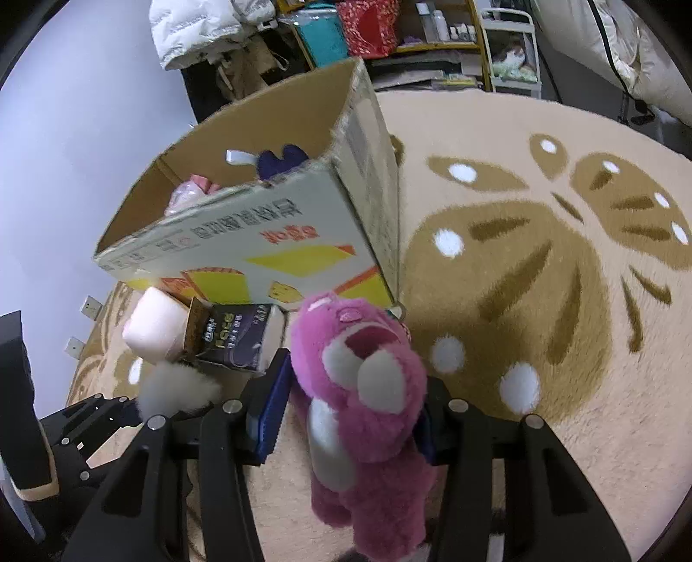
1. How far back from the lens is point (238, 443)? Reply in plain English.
Somewhere near 2.5 inches.
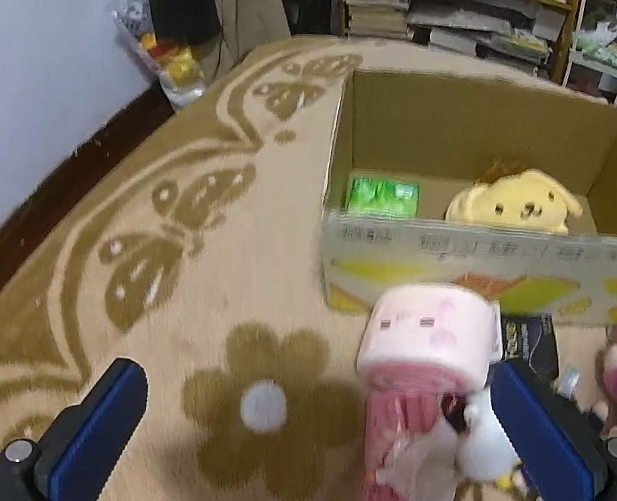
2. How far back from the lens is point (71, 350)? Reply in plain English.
Somewhere near 11.3 inches.
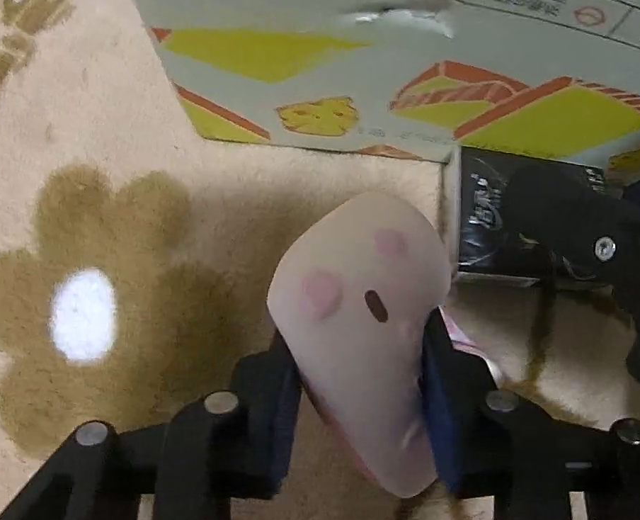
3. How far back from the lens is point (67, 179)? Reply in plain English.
Somewhere near 6.3 inches.
